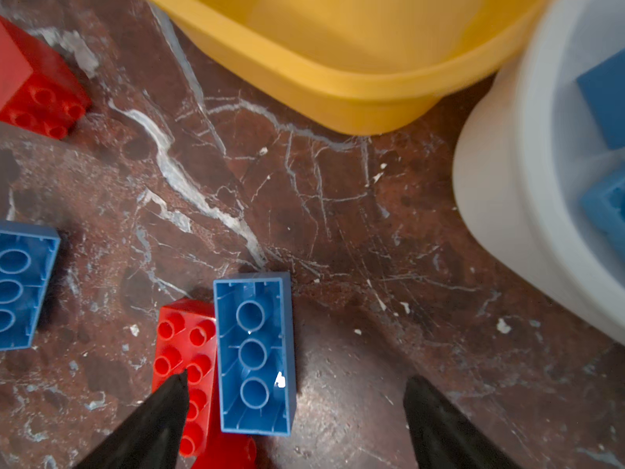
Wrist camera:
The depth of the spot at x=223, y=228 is 139 mm.
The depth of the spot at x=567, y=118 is 119 mm.
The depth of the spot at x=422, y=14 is 124 mm.
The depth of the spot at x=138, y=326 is 144 mm.
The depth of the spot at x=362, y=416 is 133 mm.
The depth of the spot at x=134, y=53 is 143 mm.
